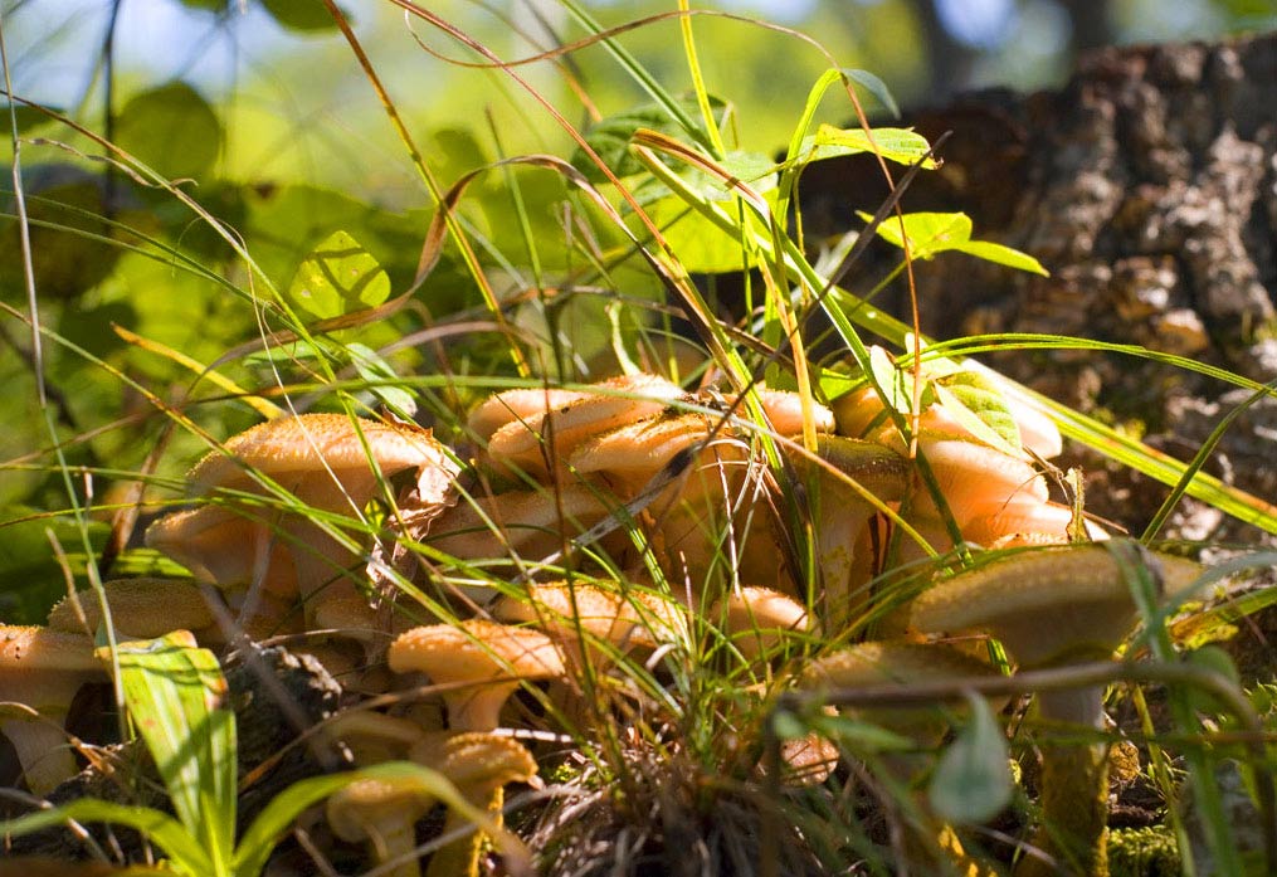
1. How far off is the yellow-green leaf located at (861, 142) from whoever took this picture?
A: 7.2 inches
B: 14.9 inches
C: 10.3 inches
B
